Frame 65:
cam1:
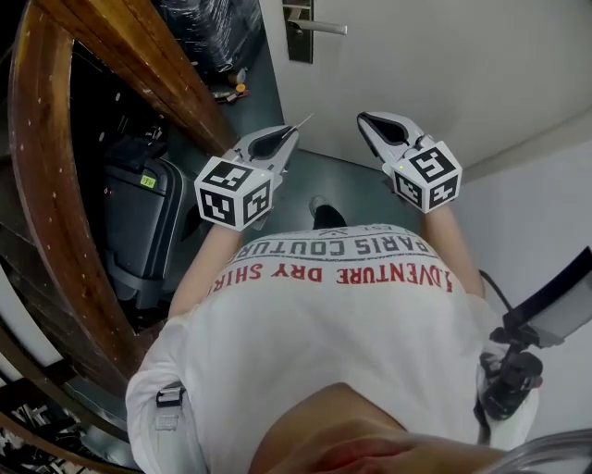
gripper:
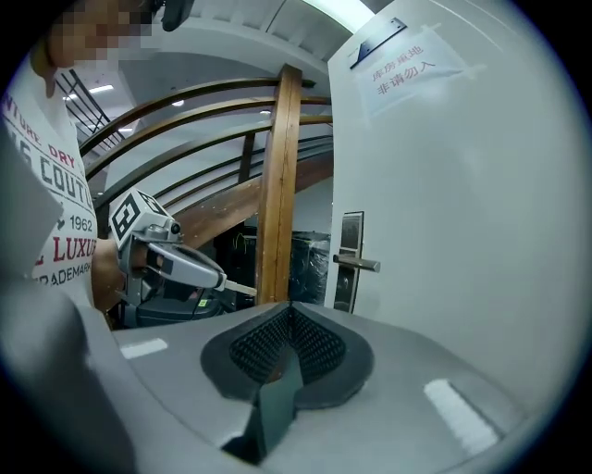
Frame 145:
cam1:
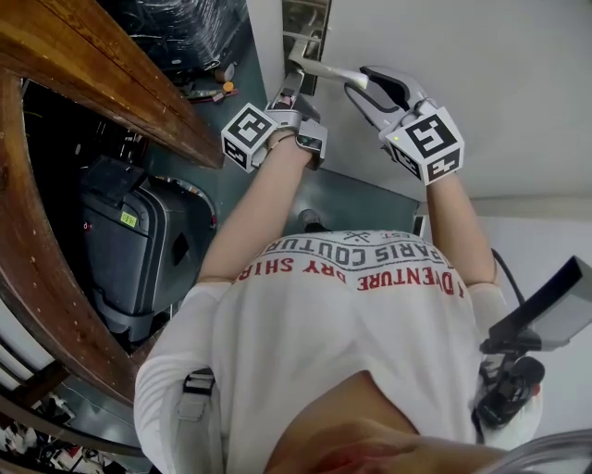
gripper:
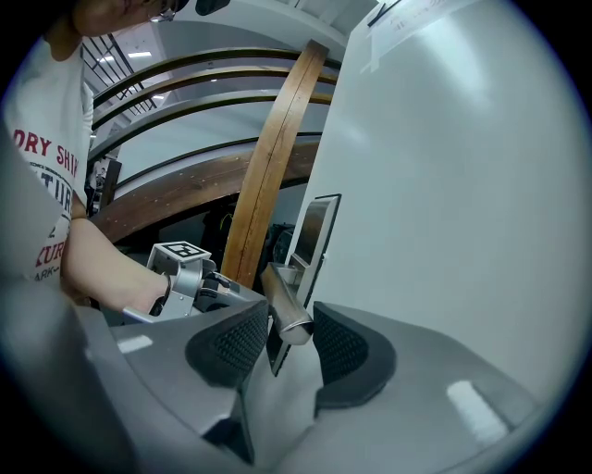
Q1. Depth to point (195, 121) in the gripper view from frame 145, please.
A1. 1.486 m

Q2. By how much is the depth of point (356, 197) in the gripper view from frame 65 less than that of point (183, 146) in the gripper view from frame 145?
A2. 1.093 m

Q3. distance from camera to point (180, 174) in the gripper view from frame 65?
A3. 1.604 m

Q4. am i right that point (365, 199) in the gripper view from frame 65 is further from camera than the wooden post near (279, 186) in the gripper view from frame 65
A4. No

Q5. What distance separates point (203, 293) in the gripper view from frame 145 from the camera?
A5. 0.152 m

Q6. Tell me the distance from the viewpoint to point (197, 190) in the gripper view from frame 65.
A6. 1.764 m

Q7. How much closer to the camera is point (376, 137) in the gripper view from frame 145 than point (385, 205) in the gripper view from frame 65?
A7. 0.159 m

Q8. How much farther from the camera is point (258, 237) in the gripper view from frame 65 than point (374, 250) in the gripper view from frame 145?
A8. 0.653 m

